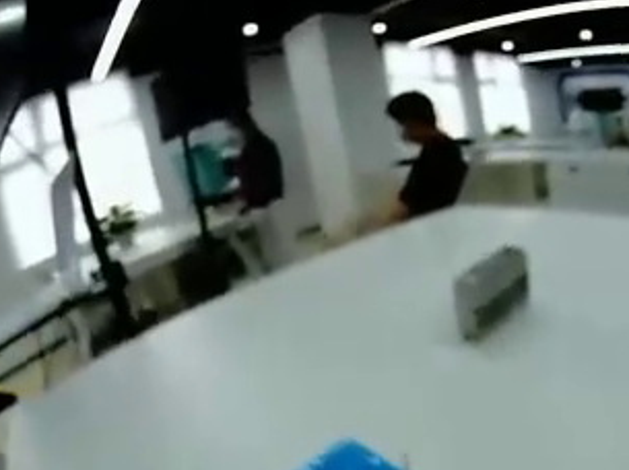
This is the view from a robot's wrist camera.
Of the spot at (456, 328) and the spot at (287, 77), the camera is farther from the spot at (287, 77).
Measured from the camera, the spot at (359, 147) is 13 ft away.
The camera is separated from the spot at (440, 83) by 18 ft.
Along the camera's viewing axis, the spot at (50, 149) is 11 ft out.
